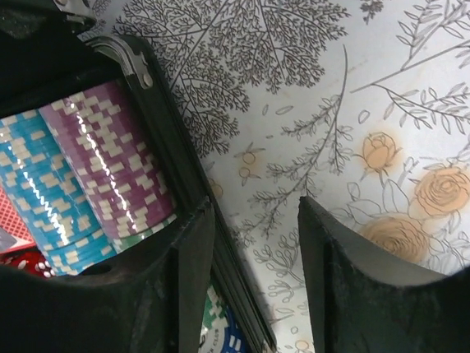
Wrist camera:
Relative to the end effector, the poker chip at pixel column 91, row 123 falls on the left.
In the gripper's forward direction, the gap from the tips to the poker chip at pixel column 91, row 123 measures 2.6 centimetres.
